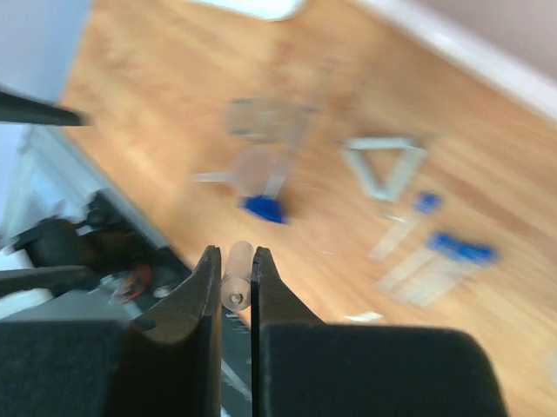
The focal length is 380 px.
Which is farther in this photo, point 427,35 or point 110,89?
point 110,89

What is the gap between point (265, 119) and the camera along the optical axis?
1.354 feet

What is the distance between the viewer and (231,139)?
436 mm

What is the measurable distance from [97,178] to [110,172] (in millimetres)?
30

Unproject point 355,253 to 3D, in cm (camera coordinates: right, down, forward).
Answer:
(7.7, 4.5, 38.3)

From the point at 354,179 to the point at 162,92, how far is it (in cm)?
27.7

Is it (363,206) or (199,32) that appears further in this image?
(199,32)

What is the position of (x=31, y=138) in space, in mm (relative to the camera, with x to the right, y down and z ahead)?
(-432, -123, 625)

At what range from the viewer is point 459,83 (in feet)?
1.061

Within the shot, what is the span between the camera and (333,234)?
39.1cm

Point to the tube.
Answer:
(238, 276)

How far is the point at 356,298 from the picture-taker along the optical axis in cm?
38.7

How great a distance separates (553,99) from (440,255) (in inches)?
7.49

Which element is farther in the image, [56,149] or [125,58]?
[56,149]

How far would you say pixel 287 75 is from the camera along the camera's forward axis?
0.394 metres

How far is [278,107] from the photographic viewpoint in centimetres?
40.4

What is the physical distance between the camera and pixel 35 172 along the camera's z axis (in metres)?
0.630

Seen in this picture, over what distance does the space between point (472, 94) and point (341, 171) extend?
12.9 centimetres
